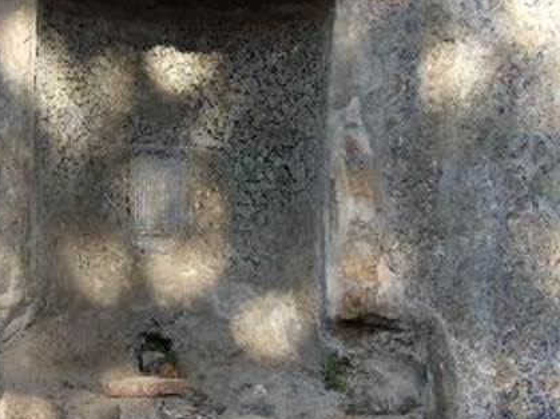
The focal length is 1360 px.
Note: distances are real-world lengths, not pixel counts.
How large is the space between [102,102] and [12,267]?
841 mm

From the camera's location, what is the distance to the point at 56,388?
16.0 feet

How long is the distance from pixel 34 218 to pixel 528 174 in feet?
5.73

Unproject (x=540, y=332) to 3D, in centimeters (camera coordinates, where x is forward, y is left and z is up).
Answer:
(435, -82, -39)

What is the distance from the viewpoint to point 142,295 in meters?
5.22

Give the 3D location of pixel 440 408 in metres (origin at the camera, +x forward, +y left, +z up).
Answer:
(4.59, -0.53, -0.67)

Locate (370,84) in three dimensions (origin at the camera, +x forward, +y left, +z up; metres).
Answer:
(4.74, -0.31, 0.43)

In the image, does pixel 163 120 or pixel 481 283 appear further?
pixel 163 120

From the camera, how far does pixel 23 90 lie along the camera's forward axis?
15.7 feet

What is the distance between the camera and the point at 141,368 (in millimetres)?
5064

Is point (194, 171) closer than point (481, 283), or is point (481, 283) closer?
point (481, 283)

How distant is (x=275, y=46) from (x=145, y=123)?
0.59 metres

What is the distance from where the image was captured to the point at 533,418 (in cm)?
433

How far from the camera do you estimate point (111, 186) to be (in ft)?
17.2

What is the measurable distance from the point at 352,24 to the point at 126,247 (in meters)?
1.25

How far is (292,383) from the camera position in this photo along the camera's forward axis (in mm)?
4958

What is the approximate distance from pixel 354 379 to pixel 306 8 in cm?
138

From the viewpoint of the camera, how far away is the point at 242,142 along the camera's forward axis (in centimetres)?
527

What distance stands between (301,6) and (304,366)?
1.34 meters

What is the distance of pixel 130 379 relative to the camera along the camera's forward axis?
16.3 ft
